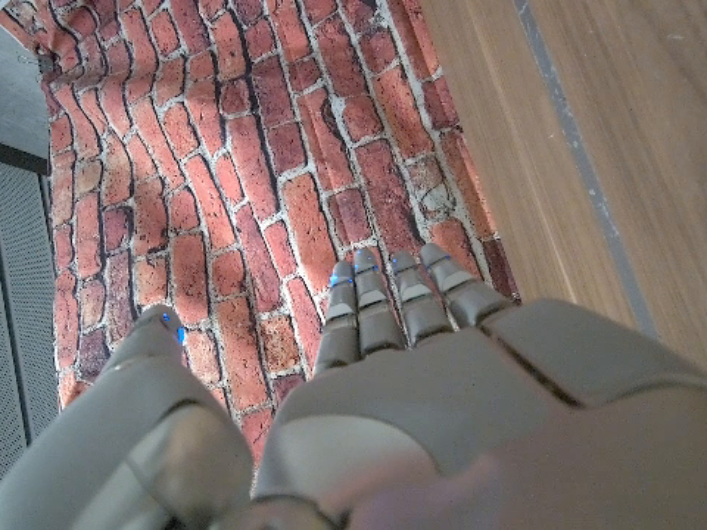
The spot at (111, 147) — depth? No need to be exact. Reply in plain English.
The spot at (111, 147) sits 0.72 m from the camera.
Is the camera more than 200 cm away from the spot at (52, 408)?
No
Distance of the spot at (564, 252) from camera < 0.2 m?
No
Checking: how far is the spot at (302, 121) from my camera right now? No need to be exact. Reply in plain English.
Measured from the camera, the spot at (302, 121) is 0.58 m away.
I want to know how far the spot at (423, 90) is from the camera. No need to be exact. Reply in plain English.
The spot at (423, 90) sits 0.59 m from the camera.
